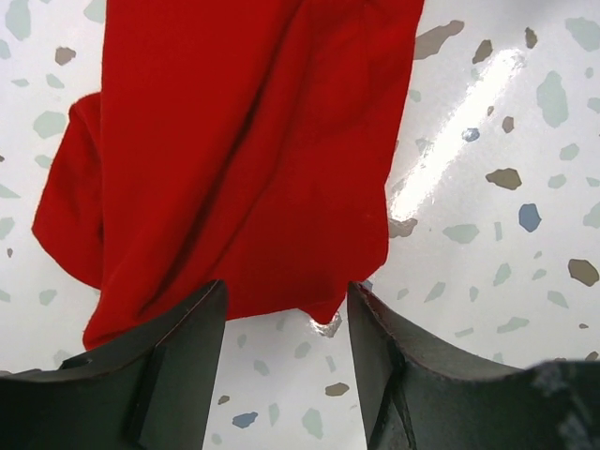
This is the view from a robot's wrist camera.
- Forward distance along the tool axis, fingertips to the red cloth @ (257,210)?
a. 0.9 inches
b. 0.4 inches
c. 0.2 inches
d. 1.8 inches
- d
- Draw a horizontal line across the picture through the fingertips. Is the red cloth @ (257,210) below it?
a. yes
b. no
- b
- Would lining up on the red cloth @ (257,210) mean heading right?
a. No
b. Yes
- a
